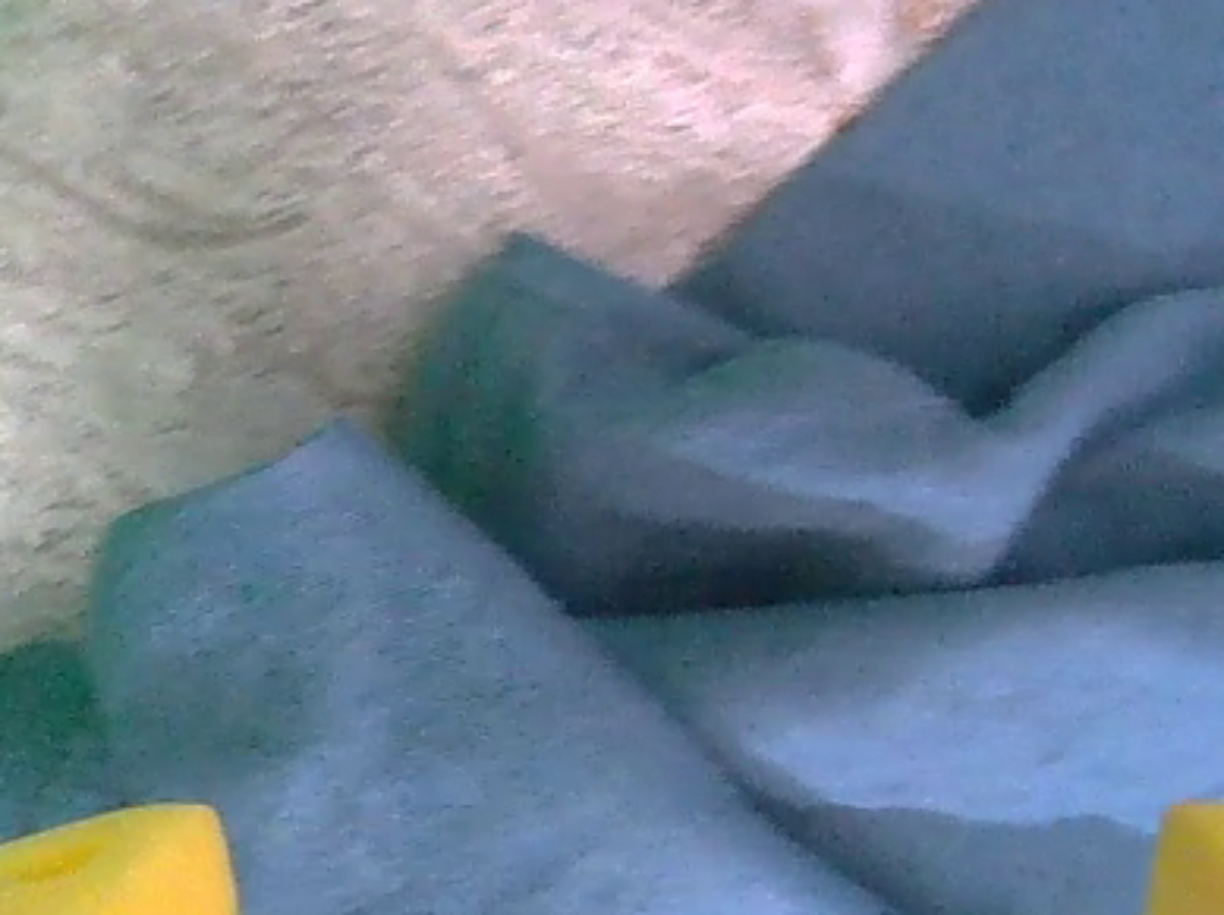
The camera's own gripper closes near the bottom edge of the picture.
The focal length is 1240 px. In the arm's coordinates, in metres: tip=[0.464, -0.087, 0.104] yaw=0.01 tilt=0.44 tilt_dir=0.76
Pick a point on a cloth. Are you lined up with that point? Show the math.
Cloth: pixel (693, 740)
Going straight down, the gripper lands at: (530, 635)
Offset right in the image ≈ 0.022 m
Offset up in the image ≈ -0.017 m
Image right, in the arm's axes = (cos(yaw), sin(yaw)) = (cos(0.01), sin(0.01)) = (1.000, 0.010)
Image up, in the arm's axes = (-sin(yaw), cos(yaw)) = (-0.010, 1.000)
Move = offset right × image right + offset up × image up = 0.022 × (1.000, 0.010) + (-0.017) × (-0.010, 1.000) = (0.022, -0.017) m
Goal = tip + move = (0.464, -0.087) + (0.022, -0.017) = (0.486, -0.104) m
Distance to move = √(0.022² + (-0.017)²) = 0.028 m
Lined up (within 0.02 m)? 0.028 ≥ 0.02, so no
